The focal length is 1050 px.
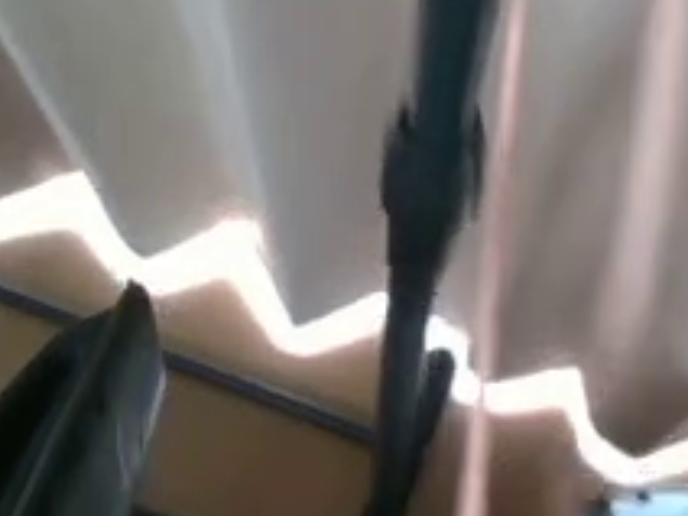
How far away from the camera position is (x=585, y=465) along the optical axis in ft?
3.465

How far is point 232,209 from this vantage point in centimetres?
100.5

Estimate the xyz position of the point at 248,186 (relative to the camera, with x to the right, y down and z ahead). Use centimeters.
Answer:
(-7.1, -5.2, 85.2)

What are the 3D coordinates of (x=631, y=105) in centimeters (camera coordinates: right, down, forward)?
(15.4, -8.0, 56.2)

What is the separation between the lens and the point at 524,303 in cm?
87.5

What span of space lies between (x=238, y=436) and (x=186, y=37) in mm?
497

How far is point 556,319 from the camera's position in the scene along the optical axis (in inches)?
34.52

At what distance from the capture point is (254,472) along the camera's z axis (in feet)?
3.480

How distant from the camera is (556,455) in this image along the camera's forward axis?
3.472ft

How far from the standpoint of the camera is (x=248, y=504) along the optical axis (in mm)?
1049

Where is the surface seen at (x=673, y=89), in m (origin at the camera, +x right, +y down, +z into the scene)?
(0.168, -0.085, 0.536)

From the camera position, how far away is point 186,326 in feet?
3.627

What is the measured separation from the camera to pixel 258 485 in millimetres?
1056
